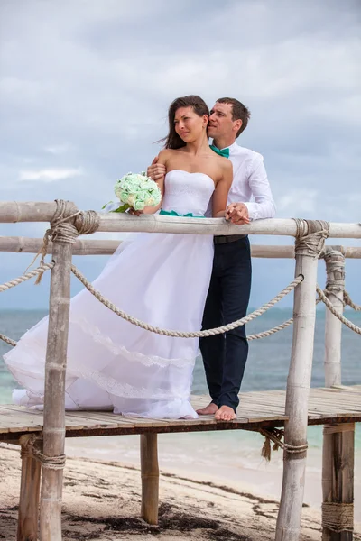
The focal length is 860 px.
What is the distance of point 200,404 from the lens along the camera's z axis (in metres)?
5.33

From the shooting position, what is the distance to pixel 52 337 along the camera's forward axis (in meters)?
4.09

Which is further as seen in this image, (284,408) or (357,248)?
(357,248)

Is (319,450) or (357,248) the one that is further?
(319,450)

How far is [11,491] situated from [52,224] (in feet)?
11.7

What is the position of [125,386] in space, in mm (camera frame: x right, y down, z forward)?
(-296, 628, 4656)

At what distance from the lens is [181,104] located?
4723mm

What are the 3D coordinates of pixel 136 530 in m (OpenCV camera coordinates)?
(-0.30, 1.78, 5.86)

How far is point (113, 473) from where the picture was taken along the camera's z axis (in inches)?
362

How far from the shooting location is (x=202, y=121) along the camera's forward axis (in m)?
4.75

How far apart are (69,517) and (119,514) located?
1.44 ft

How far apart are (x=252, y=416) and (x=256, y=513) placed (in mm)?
3227

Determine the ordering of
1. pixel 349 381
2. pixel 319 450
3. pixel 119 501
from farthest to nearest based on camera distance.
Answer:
1. pixel 349 381
2. pixel 319 450
3. pixel 119 501

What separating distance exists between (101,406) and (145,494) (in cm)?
163

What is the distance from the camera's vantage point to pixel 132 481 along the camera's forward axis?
8688 mm

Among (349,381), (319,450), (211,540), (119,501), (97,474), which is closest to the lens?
(211,540)

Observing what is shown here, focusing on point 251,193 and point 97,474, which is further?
point 97,474

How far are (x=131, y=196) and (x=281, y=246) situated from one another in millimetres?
2566

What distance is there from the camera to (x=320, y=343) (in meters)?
36.4

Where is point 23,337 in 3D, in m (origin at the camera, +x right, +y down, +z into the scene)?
(-0.84, 0.36, 4.57)

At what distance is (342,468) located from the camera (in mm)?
5953

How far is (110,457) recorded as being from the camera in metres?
11.9

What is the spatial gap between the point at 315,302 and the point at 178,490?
3994 millimetres
